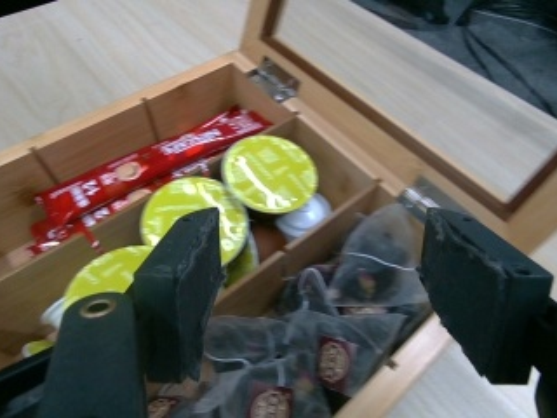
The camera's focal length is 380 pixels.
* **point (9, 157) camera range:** 21.2 cm
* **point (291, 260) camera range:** 19.5 cm
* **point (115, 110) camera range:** 23.6 cm
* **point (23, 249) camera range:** 25.3 cm
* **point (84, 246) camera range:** 19.2 cm
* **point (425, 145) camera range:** 20.6 cm
